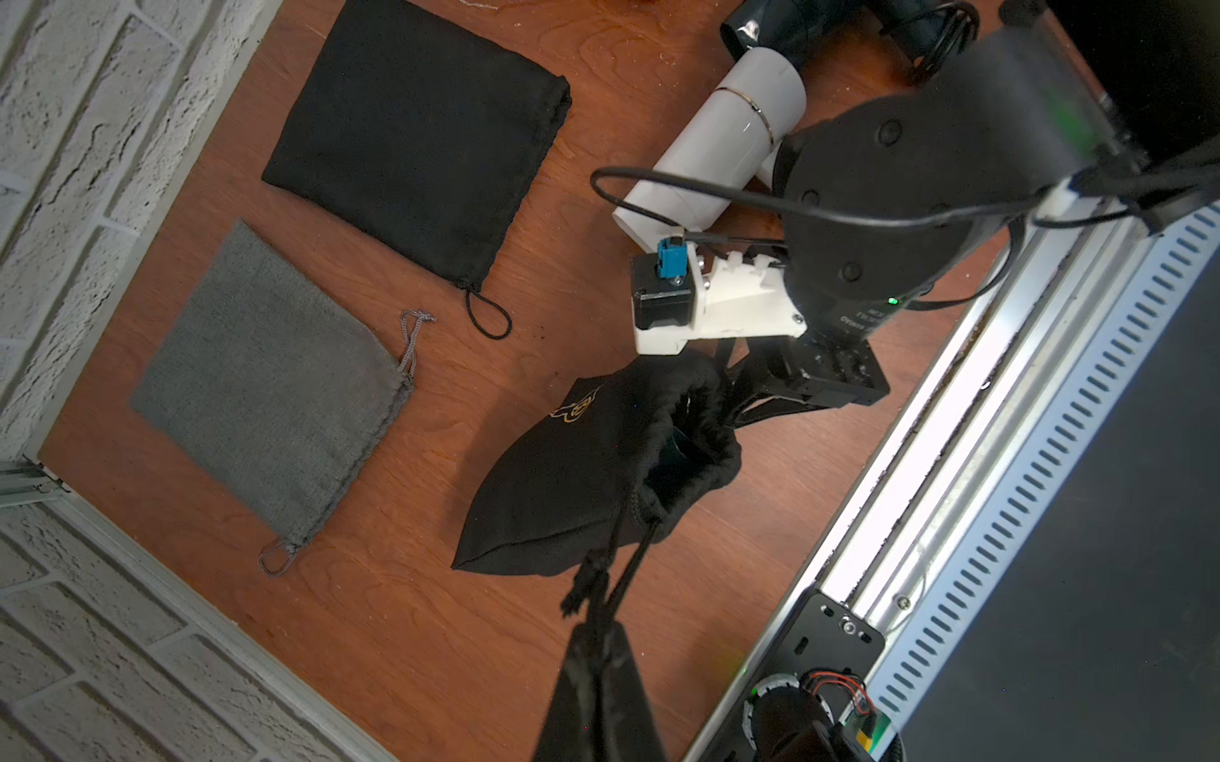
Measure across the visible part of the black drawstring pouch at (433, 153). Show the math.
True span ≈ 19.8 cm
Edge pixels: (388, 245), (490, 41)
Span in pixels = sqrt((490 - 388)^2 + (245 - 41)^2) = 228 px
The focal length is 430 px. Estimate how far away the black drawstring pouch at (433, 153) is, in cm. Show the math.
Distance = focal length * true span / span in pixels = 430 * 19.8 / 228 = 37.3 cm
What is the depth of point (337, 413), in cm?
40.0
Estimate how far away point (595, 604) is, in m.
0.10
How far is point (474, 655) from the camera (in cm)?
39.7
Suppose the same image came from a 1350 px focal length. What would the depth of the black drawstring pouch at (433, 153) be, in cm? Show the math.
Distance = focal length * true span / span in pixels = 1350 * 19.8 / 228 = 117.2 cm
